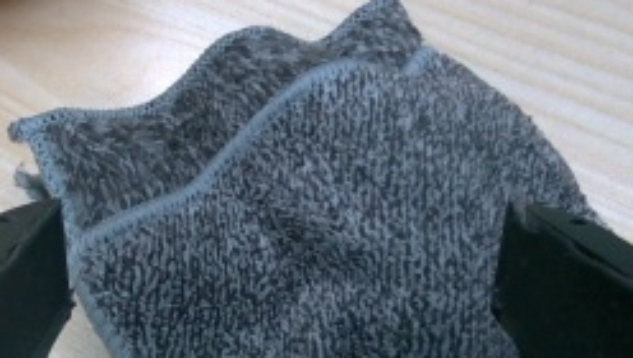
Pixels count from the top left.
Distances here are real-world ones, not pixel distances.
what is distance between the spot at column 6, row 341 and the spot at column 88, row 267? 0.041 m
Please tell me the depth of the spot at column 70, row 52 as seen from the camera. 0.178 m
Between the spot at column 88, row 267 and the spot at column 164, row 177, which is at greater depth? the spot at column 164, row 177
